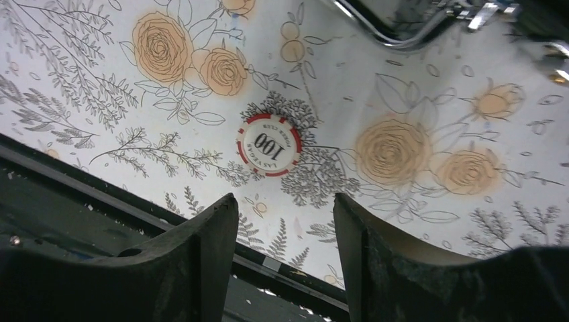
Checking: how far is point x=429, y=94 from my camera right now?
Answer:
14.7 centimetres
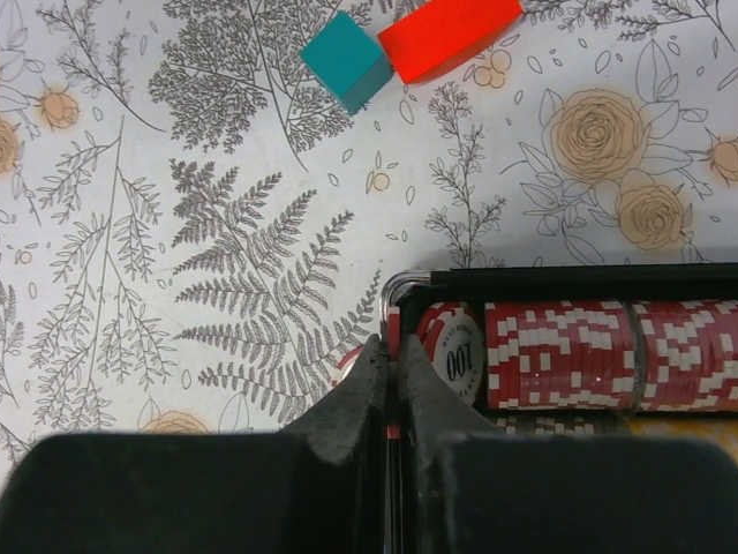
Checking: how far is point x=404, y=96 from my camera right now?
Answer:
21.8 centimetres
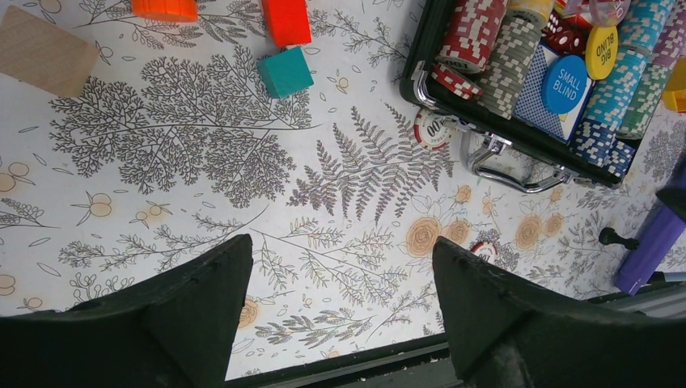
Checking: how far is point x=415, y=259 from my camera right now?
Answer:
33.1 centimetres
